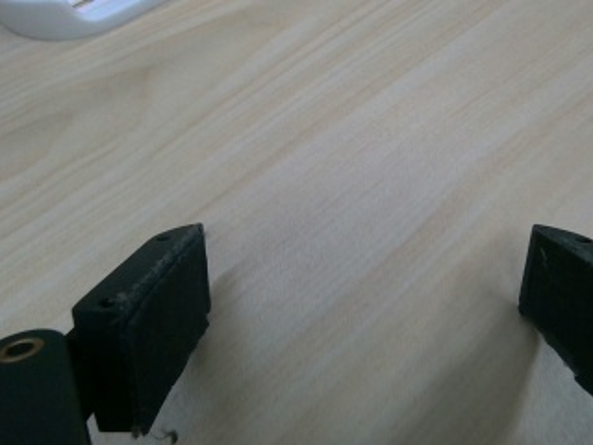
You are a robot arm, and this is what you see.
Operator: Which is nearest the camera out of the spot at (464, 104) and the spot at (126, 308)?
Options: the spot at (464, 104) | the spot at (126, 308)
Robot: the spot at (126, 308)
Operator: I want to know how far the spot at (188, 319) is from the camera.
Options: 8.3 cm | 4.7 cm
Robot: 8.3 cm
Operator: What depth would a depth sensor at the camera report for the spot at (104, 214)?
Options: 26.9 cm | 39.7 cm | 18.2 cm | 12.3 cm
Robot: 12.3 cm
Operator: What's the depth to the spot at (63, 19)?
Options: 8.3 cm | 28.2 cm | 15.3 cm
Robot: 15.3 cm
Operator: Let me check the distance from the spot at (464, 104) to the spot at (126, 308).
Options: 12.0 cm | 21.6 cm
Robot: 12.0 cm
